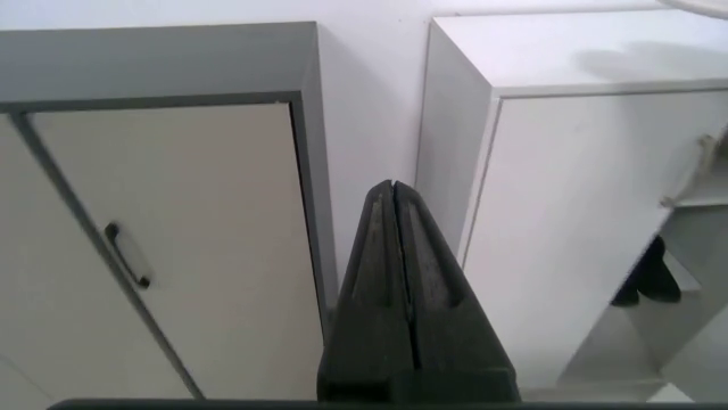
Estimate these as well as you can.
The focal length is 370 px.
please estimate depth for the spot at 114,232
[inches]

approx. 16.1in

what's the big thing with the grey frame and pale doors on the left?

it's a cabinet.

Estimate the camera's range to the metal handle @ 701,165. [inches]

approx. 15.0in

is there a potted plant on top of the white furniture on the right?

no, there's no potted plant on it.

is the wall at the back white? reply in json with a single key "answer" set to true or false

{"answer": true}

